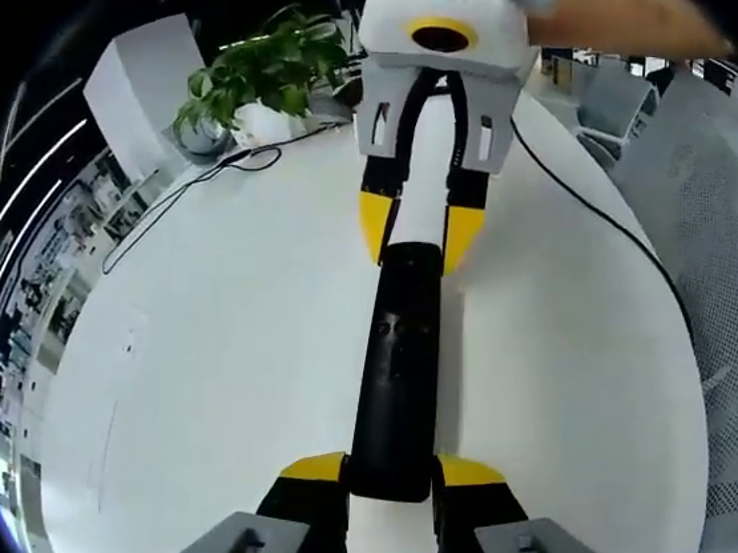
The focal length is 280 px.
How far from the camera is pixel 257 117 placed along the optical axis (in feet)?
1.697

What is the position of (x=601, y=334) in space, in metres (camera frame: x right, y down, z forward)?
(0.157, 0.034, 0.139)

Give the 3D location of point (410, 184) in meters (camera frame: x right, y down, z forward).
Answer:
(0.044, -0.104, 0.301)

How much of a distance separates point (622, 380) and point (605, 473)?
0.062m

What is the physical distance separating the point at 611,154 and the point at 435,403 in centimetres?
137.4

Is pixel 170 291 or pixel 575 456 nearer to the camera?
pixel 575 456

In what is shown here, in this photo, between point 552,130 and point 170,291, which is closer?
point 170,291

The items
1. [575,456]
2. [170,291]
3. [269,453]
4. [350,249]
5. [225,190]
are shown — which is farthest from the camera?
[225,190]

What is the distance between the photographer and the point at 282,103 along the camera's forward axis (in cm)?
45.9

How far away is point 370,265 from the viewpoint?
23.2 cm

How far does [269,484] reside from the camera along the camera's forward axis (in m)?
0.135

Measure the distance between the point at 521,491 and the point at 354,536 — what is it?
0.096 metres

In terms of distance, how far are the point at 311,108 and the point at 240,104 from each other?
144 mm

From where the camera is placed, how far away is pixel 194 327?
0.247 metres

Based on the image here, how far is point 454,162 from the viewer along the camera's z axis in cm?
14.8

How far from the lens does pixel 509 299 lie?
0.583 ft

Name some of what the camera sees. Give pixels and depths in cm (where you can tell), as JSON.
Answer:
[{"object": "white table", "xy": [206, 372], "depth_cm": 20.6}, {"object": "long black remote control", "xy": [395, 372], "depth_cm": 11.9}, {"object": "black cable", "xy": [180, 193]}, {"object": "potted green plant", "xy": [266, 73]}]

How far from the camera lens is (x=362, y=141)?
0.151 m
